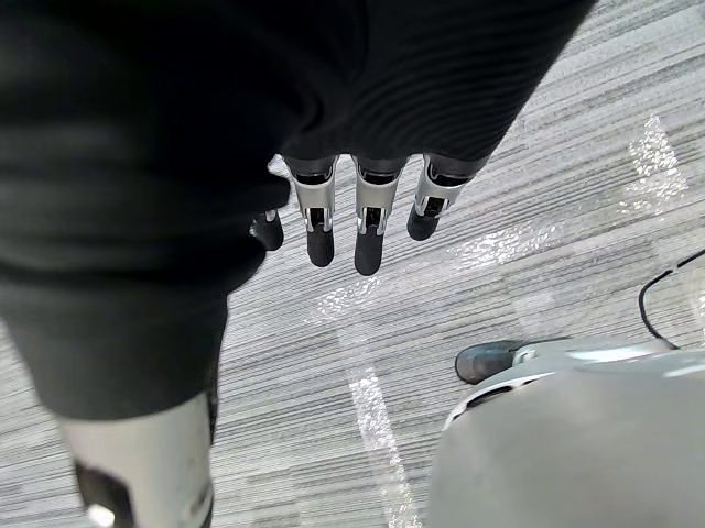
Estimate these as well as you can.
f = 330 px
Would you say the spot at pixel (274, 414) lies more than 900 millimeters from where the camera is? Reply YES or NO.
NO.
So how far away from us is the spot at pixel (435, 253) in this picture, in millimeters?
561 millimeters.
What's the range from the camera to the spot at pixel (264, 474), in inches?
24.7 inches.
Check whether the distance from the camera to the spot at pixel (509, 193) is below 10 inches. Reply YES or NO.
NO.
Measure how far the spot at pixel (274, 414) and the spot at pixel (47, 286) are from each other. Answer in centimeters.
65.0 centimeters.
